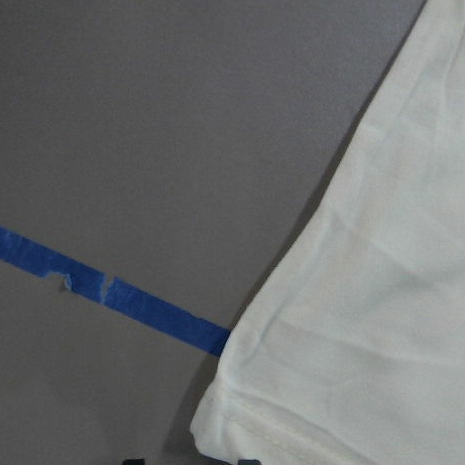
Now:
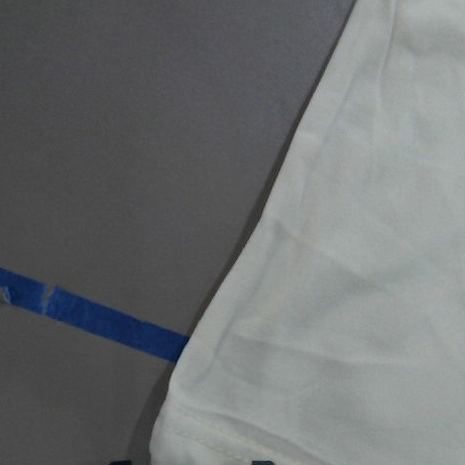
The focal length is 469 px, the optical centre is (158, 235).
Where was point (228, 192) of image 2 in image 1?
[285, 185]
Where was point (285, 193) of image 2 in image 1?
[343, 188]
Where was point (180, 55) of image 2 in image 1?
[245, 45]
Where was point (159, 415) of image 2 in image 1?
[204, 396]
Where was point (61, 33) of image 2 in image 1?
[127, 19]
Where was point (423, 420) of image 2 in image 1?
[461, 417]
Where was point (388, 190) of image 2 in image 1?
[446, 190]
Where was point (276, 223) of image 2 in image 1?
[333, 214]
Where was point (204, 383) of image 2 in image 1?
[250, 370]
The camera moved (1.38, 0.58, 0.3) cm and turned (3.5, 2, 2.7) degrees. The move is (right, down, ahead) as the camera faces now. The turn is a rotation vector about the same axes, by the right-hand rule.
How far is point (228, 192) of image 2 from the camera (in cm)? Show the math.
In image 1: (285, 185)
Lens distortion: small
Corrected for the turn = (285, 185) rotated by (-3.5, -2, -2.7) degrees = (265, 209)
Shift in x = 265 − 228 = 37 px
Pixels from centre = 265 − 158 = 107 px
Depth = (focal length × move right − pixels from centre × move ahead) ÷ shift = (469 × 1.38 − 107 × 0.3) ÷ 37 = (647.22 − 32.1) ÷ 37 = 615.12 ÷ 37 = 16.6 cm
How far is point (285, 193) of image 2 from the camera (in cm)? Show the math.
In image 1: (343, 188)
Lens distortion: small
Corrected for the turn = (343, 188) rotated by (-3.5, -2, -2.7) degrees = (322, 209)
Shift in x = 322 − 285 = 37 px
Pixels from centre = 322 − 158 = 164 px
Depth = (focal length × move right − pixels from centre × move ahead) ÷ shift = (469 × 1.38 − 164 × 0.3) ÷ 37 = (647.22 − 49.2) ÷ 37 = 598.02 ÷ 37 = 16.2 cm
